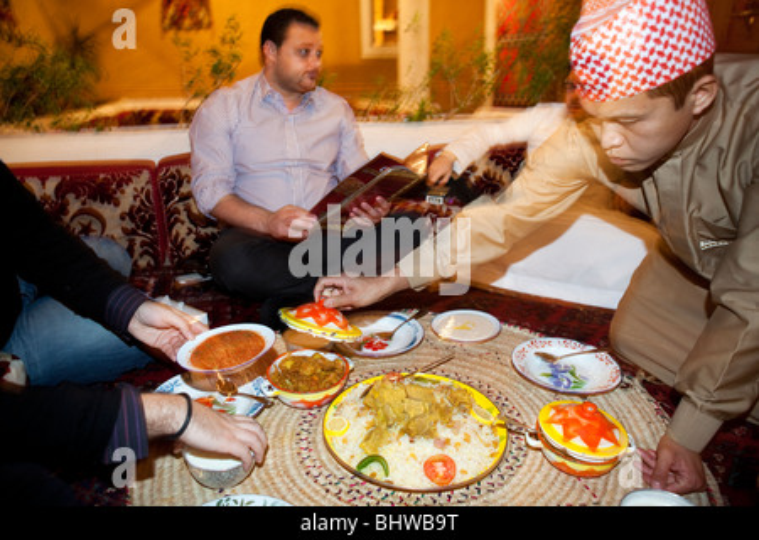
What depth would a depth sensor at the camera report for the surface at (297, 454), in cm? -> 106.1cm
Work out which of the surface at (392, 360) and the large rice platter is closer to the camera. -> the large rice platter
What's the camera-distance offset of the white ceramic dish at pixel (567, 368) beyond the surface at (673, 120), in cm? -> 16.9cm
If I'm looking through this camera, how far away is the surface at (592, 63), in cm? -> 113.7cm
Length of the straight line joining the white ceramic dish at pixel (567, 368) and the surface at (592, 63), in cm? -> 64.0cm
